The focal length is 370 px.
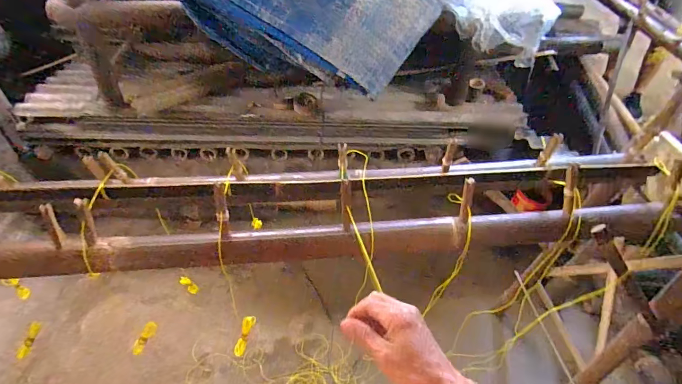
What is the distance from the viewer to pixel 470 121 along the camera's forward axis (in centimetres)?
149.2

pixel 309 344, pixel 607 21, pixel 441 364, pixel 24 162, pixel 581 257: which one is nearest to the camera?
pixel 441 364

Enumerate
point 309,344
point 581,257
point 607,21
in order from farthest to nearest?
point 607,21
point 309,344
point 581,257

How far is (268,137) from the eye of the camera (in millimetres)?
1547

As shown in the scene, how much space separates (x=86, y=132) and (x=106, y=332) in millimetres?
813

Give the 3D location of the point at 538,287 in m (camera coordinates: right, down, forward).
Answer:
(0.608, 0.294, 1.130)

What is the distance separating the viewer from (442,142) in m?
1.532

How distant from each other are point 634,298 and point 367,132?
3.365 ft

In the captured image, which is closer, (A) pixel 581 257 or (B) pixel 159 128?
(A) pixel 581 257

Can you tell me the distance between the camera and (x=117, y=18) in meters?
1.346

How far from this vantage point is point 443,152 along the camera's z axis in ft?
5.058

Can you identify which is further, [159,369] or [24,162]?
[24,162]

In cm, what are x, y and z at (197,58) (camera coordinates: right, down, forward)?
(-56.5, -52.6, 144.7)

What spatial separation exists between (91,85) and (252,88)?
63.3 centimetres

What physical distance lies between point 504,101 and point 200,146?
1.292 m

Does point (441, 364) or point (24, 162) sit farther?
point (24, 162)

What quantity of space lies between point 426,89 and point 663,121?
31.20 inches

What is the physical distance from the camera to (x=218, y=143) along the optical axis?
1592 millimetres

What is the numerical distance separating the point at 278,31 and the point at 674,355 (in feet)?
4.642

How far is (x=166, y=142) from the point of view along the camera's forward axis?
1603 millimetres

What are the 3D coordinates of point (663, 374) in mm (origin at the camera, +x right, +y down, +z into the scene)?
(790, 448, 902)

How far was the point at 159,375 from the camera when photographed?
47.81 inches

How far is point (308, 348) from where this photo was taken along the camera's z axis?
1294mm
